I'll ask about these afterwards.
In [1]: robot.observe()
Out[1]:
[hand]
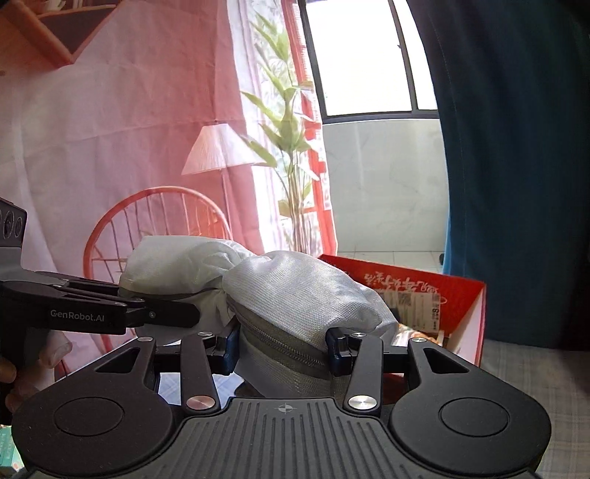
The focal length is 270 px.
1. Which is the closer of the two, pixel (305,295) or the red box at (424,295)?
Looking at pixel (305,295) and the red box at (424,295), what sits nearer the lens is pixel (305,295).
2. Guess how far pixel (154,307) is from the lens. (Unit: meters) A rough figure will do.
Measured from the camera, pixel (154,307) is 0.16 meters away.
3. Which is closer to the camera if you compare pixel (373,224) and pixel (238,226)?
Of pixel (238,226) and pixel (373,224), the one nearer the lens is pixel (238,226).
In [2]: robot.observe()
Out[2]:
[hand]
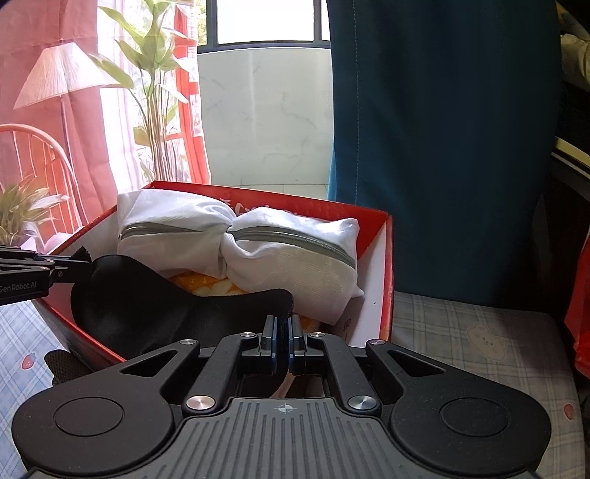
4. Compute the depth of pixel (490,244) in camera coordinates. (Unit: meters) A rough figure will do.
From the viewpoint of this photo, pixel (490,244) is 0.26 meters away.
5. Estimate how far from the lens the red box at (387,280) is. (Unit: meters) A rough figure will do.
The red box at (387,280) has a depth from the camera of 0.18 meters.
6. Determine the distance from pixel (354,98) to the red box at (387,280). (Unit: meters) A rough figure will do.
The actual distance between pixel (354,98) and the red box at (387,280) is close to 0.21 meters.
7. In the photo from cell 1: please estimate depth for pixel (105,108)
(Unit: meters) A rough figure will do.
From the lens, pixel (105,108) is about 0.43 meters away.
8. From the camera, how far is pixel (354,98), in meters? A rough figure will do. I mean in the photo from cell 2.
In camera coordinates, pixel (354,98) has a depth of 0.26 meters.
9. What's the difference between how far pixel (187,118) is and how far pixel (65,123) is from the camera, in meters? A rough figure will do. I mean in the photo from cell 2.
The depth of pixel (187,118) exceeds that of pixel (65,123) by 0.37 meters.
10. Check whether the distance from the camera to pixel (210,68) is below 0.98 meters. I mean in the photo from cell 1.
yes
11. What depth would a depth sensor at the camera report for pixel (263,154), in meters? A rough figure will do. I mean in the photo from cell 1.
Measured from the camera, pixel (263,154) is 0.79 meters away.
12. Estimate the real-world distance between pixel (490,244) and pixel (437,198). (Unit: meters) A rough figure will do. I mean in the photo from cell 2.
The Euclidean distance from pixel (490,244) to pixel (437,198) measures 0.09 meters.
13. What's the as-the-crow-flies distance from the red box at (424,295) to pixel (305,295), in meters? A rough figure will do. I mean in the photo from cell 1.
Straight-line distance, the red box at (424,295) to pixel (305,295): 0.36 meters.
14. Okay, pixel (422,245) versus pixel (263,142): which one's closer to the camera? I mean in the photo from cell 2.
Of pixel (263,142) and pixel (422,245), the one nearer the lens is pixel (422,245).
